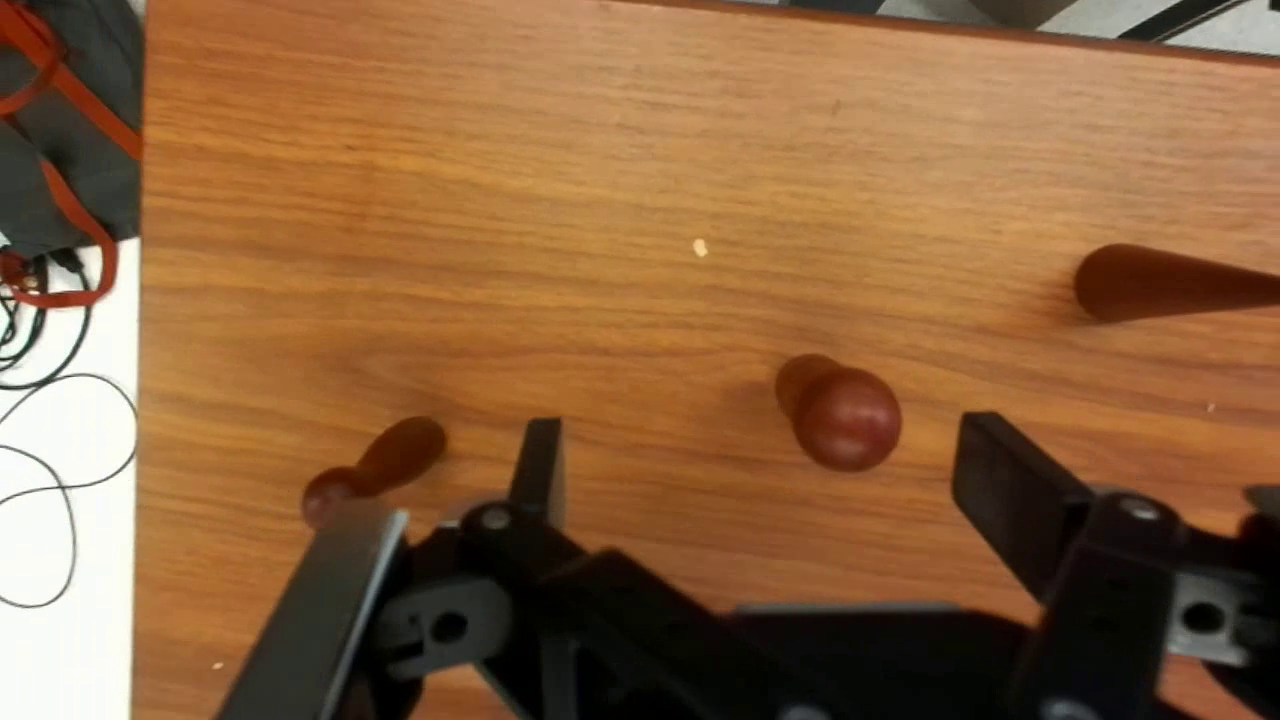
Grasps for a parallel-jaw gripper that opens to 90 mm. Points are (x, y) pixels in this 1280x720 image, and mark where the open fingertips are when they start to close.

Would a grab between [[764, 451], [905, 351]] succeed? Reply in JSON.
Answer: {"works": true}

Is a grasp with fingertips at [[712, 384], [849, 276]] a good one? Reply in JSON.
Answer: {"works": false, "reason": "misses"}

